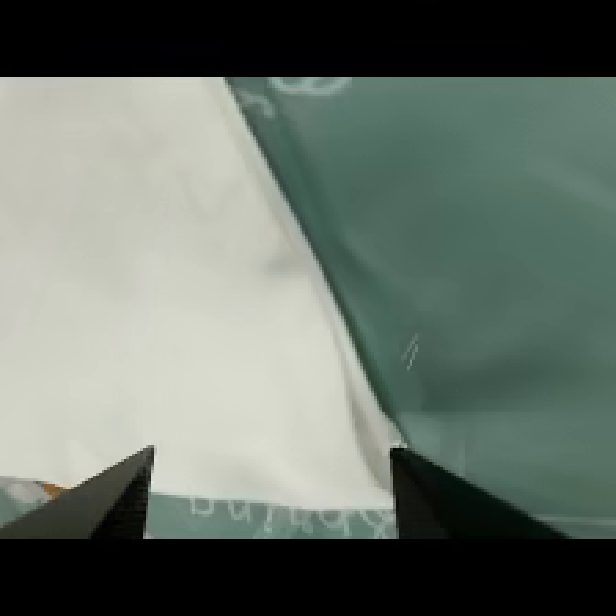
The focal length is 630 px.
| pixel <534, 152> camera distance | 130 mm |
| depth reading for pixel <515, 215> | 139 mm |
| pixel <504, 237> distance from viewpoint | 143 mm |
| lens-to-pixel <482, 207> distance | 141 mm |
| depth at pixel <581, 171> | 127 mm |
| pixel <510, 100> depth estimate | 127 mm |
